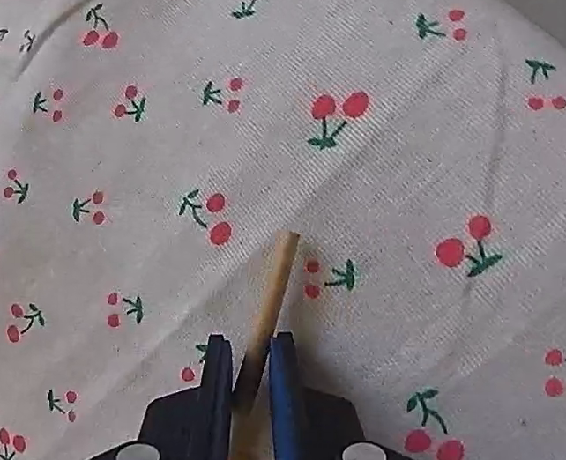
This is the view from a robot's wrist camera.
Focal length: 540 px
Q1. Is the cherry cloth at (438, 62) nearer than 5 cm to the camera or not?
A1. no

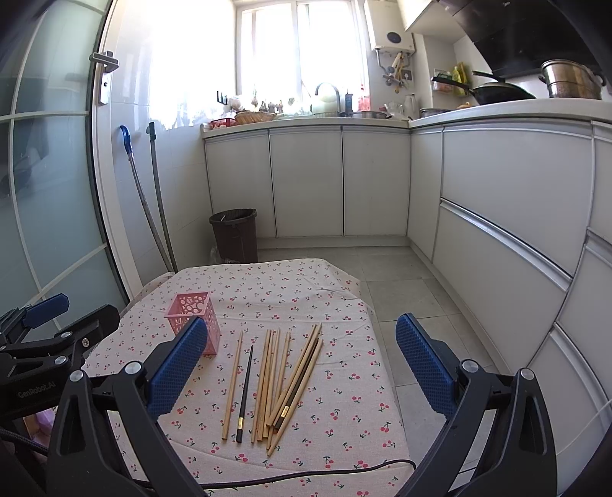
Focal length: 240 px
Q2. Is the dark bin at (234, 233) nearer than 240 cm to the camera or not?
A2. yes

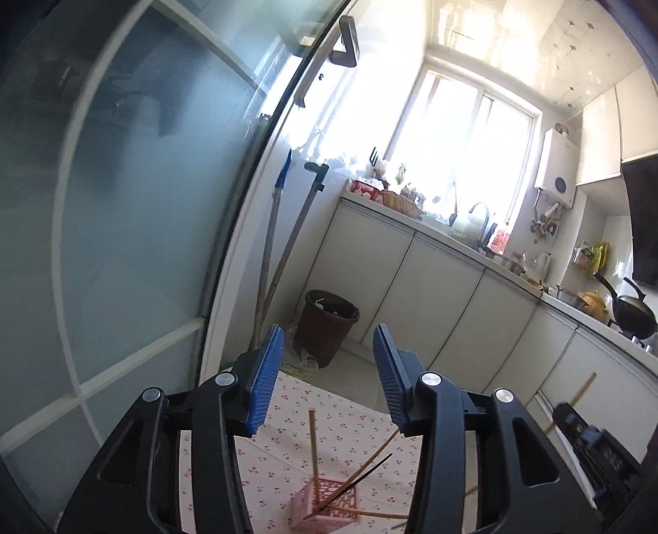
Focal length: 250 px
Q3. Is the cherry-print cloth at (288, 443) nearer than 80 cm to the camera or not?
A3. yes

